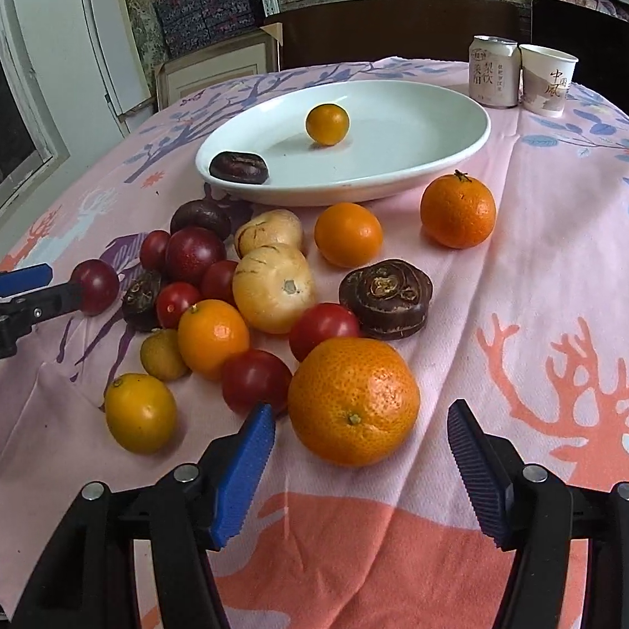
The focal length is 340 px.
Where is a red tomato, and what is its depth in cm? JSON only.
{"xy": [325, 320], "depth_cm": 14.1}
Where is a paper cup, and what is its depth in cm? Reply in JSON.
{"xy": [547, 67], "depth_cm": 26.2}
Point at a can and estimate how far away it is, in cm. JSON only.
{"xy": [494, 60], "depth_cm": 28.7}
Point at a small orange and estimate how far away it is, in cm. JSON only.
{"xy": [457, 210], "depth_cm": 17.3}
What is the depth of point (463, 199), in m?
0.171
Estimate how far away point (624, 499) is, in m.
0.055
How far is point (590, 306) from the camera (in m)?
0.157
